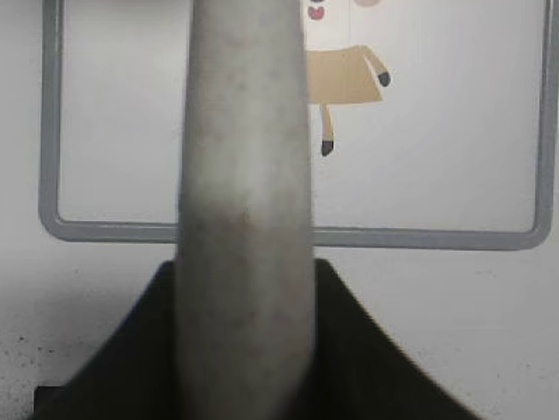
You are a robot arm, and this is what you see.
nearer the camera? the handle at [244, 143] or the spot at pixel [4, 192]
The handle at [244, 143].
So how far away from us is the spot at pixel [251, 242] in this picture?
8.2 cm.
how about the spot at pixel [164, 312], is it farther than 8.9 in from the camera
Nope.
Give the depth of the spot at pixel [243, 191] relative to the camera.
8.2 cm.
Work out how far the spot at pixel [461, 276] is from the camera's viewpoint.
31.5 cm.
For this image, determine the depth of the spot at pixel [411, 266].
31.2 cm.
